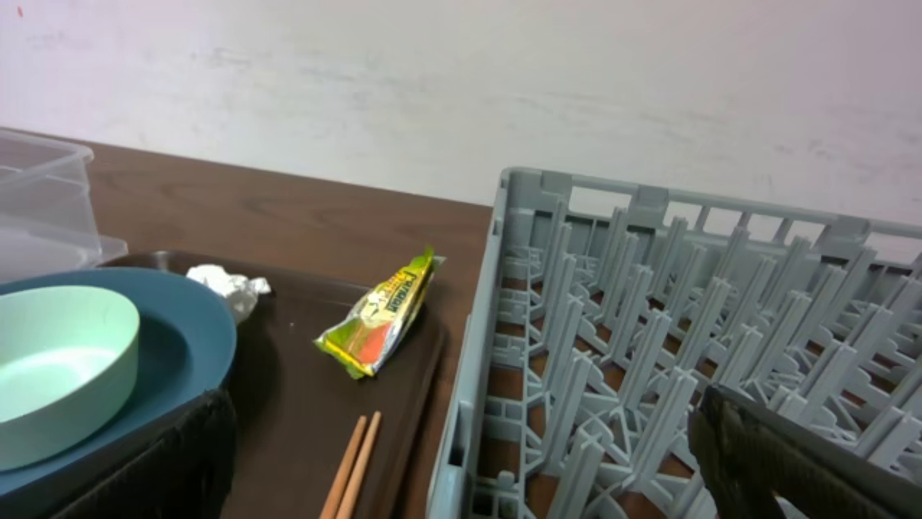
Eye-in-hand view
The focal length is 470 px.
Ignoring left-right and up-down, how far ahead of the fingers along the gripper's pointing direction is the blue dish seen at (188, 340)?
A: 7.5 in
B: 13.4 in
C: 4.2 in
D: 23.9 in
Answer: A
fingers to the mint-green bowl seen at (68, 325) how far
A: 21.7 in
B: 12.9 in
Answer: B
Q: lateral offset of the blue dish from the end effector's fingertips.
A: 7.2 in right
B: 7.2 in left
Answer: B
